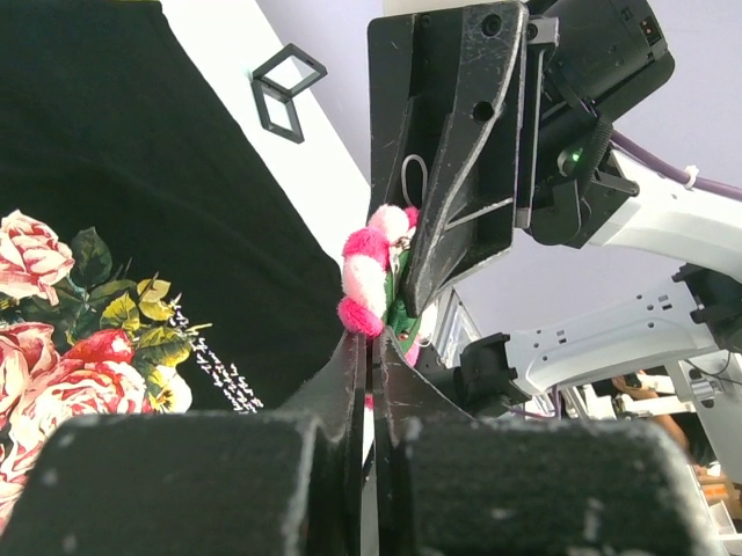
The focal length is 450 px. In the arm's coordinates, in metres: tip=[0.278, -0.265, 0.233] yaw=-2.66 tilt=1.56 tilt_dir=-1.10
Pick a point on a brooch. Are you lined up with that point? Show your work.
Brooch: at (362, 278)
Spot straight below the gripper: (63, 463)
Error right in the picture ≈ -0.021 m (measured in the arm's xy plane; from this camera angle, the point appears right of the landing spot)
Error up in the picture ≈ 0.004 m
Picture right, in the arm's axes = (cos(yaw), sin(yaw)) = (cos(-2.66), sin(-2.66)) = (-0.886, -0.463)
Picture up, in the arm's axes = (-sin(yaw), cos(yaw)) = (0.463, -0.886)
Move = error right × picture right + error up × picture up = -0.021 × (-0.886, -0.463) + 0.004 × (0.463, -0.886) = (0.020, 0.006) m
Goal = tip + move = (0.278, -0.265) + (0.020, 0.006) = (0.298, -0.259) m
Length of the move = √(0.020² + 0.006²) = 0.021 m
Lined up (within 0.02 m)? 0.021 ≥ 0.02, so no
